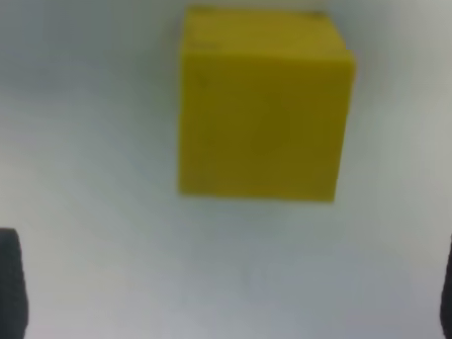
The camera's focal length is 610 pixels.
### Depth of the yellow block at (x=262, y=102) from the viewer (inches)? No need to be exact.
5 inches

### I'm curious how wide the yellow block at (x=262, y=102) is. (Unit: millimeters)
38 millimeters

